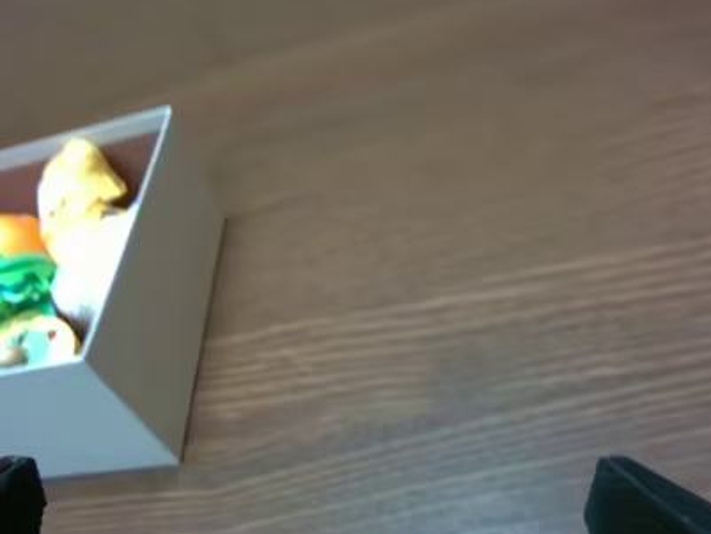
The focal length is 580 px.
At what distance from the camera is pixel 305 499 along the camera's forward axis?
25.1 cm

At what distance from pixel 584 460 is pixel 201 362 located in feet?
0.65

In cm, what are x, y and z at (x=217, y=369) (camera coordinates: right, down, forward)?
(-7.7, 5.7, 31.4)

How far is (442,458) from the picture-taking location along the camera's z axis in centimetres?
25.2

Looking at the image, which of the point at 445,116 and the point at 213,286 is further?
the point at 445,116

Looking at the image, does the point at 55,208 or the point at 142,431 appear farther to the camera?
the point at 55,208

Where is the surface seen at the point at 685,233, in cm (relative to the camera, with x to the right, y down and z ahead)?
(16.9, -1.7, 31.0)

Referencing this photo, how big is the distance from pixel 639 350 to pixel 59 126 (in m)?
0.58

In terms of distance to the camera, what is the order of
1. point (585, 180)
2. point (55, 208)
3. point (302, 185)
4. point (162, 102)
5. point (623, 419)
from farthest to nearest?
point (162, 102) → point (302, 185) → point (585, 180) → point (55, 208) → point (623, 419)

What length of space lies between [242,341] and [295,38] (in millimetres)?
385

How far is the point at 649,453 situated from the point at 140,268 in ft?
0.77

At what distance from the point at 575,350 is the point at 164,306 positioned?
0.20 m

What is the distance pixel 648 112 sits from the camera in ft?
1.26

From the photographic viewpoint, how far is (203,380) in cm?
31.0

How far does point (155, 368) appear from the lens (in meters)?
0.27

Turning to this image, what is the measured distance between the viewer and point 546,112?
0.41 meters

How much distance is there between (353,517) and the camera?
242mm

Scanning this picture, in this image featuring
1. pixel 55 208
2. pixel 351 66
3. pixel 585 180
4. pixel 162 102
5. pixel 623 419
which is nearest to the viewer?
pixel 623 419

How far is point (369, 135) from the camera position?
0.44 metres

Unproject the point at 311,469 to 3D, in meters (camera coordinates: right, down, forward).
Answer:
(-0.021, 0.092, 0.260)

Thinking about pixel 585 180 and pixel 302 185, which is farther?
pixel 302 185

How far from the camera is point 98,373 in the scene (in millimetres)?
220

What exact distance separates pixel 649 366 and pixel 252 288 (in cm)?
21.5
